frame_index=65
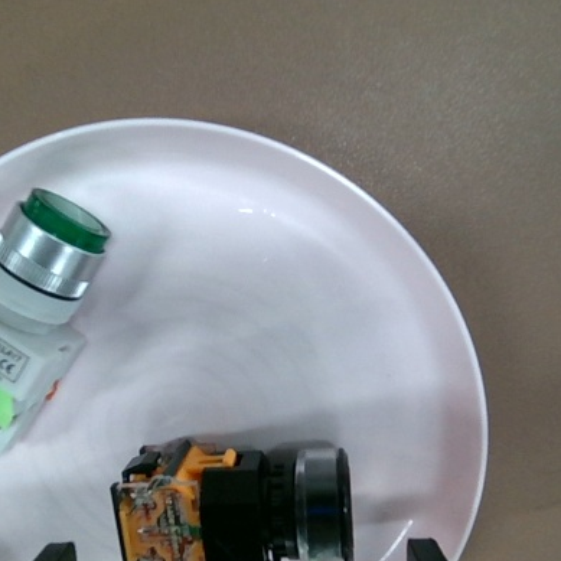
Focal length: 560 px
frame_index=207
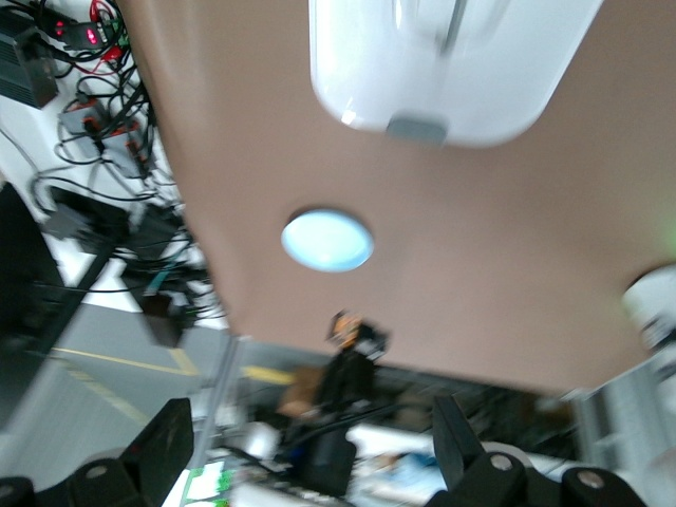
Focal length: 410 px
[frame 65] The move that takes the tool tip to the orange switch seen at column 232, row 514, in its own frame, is 0.2 cm to the left, 1.4 cm up and 0.7 cm back.
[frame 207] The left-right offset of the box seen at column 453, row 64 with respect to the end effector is 11.8 cm to the right.
